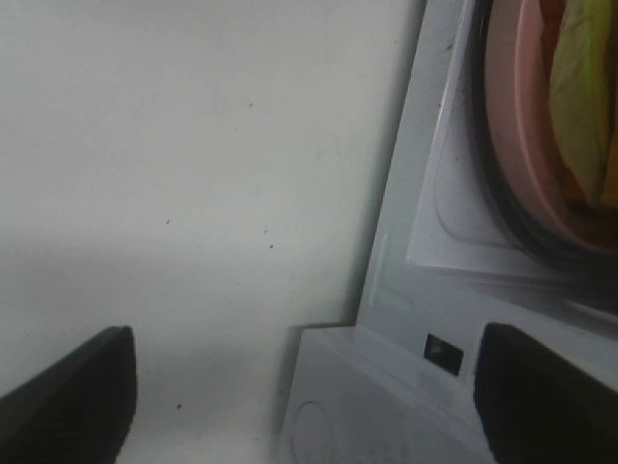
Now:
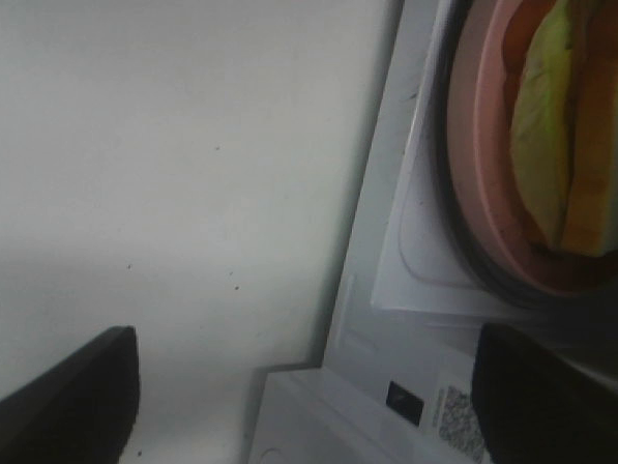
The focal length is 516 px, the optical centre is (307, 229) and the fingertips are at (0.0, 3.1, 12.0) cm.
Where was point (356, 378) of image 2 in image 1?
[393, 332]
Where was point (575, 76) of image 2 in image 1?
[615, 25]
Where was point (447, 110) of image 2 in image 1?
[484, 60]
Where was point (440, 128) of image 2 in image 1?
[477, 80]
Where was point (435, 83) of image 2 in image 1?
[471, 34]
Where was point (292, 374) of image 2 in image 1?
[327, 331]
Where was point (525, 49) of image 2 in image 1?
out of view
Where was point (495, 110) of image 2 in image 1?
[533, 61]
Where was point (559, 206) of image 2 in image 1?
[599, 160]
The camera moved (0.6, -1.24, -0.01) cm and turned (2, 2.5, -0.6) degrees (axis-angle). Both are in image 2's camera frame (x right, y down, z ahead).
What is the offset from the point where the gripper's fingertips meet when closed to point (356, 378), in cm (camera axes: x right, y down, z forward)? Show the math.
Same point in image 1: (393, 332)
Lens distortion: small
Corrected for the turn = (393, 332) rotated by (-2, -2.5, 0.6) degrees = (369, 351)
Disparity in y = 351 - 378 = -27 px
Pixels from centre = 351 - 229 = 122 px
Depth = (focal length * move down - pixels from centre * move ahead) / disparity = (516 * (-1.24) - 122 * (-0.01)) / (-27) = (-639.84 - (-1.22)) / (-27) = -638.62 / (-27) = 23.7 cm
Right of the camera = (x - centre x) * depth / focal length = (356 - 307) * 23.7 / 516 = 2.3 cm
Down from the camera = (y - centre y) * depth / focal length = (378 - 229) * 23.7 / 516 = 6.8 cm
Offset = (right, down, depth) - fingertips = (2.3, 6.8, 23.7) - (0.0, 3.1, 12.0) = (2.3, 3.7, 11.7) cm
Would the fingertips close on that exact spot? no
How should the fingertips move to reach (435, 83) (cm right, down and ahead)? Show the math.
Same point in image 1: (471, 34)
Lens distortion: small
Corrected for the turn = (471, 34) rotated by (-2, -2.5, 0.6) degrees = (447, 58)
Disparity in y = 58 - 83 = -25 px
Pixels from centre = 58 - 229 = -171 px
Depth = (focal length * move down - pixels from centre * move ahead) / disparity = (516 * (-1.24) - (-171) * (-0.01)) / (-25) = (-639.84 - 1.71) / (-25) = -641.55 / (-25) = 25.7 cm
Right of the camera = (x - centre x) * depth / focal length = (435 - 307) * 25.7 / 516 = 6.4 cm
Down from the camera = (y - centre y) * depth / focal length = (83 - 229) * 25.7 / 516 = -7.3 cm
Offset = (right, down, depth) - fingertips = (6.4, -7.3, 25.7) - (0.0, 3.1, 12.0) = (6.4, -10.4, 13.7) cm
Would the fingertips close on that exact spot? no
